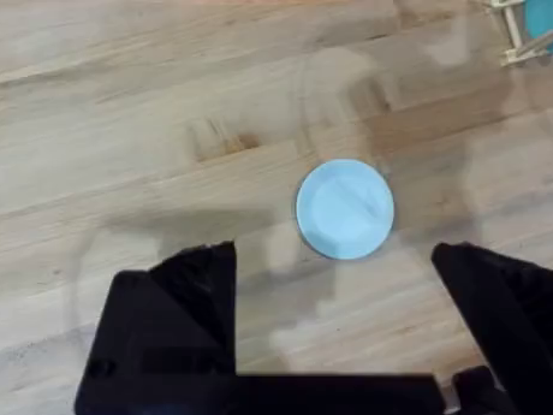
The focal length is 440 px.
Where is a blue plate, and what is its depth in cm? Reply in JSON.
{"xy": [344, 203], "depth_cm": 50.3}
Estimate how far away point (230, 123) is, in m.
0.497
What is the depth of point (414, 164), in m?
0.519
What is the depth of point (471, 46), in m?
0.534
